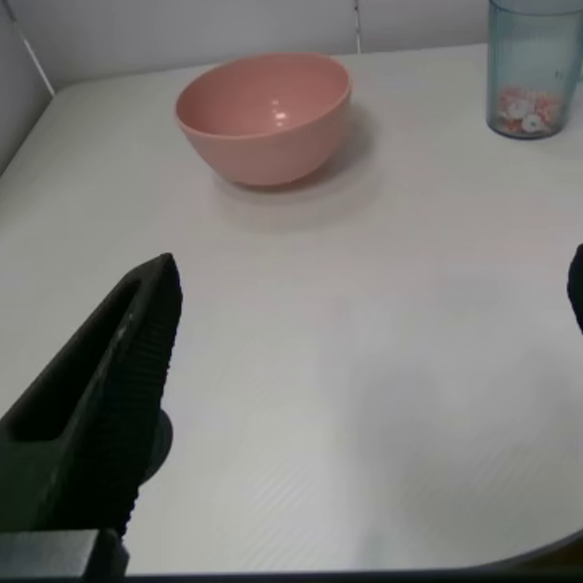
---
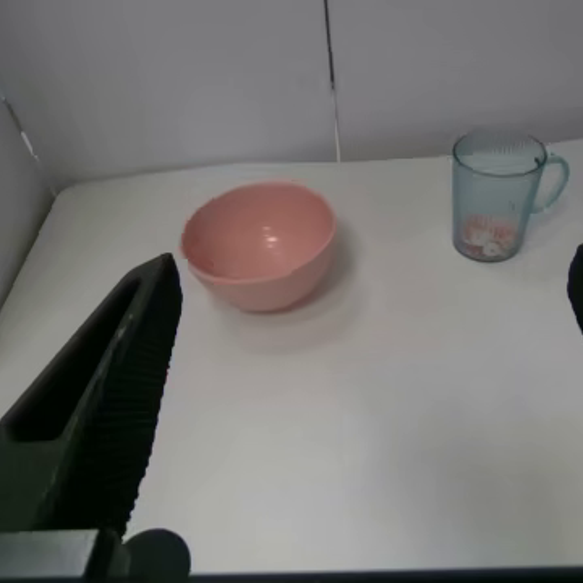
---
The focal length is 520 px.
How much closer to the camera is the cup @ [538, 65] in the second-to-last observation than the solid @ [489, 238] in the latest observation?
9.9cm.
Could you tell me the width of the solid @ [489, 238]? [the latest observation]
5.6cm.
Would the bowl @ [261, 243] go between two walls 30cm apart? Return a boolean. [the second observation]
True
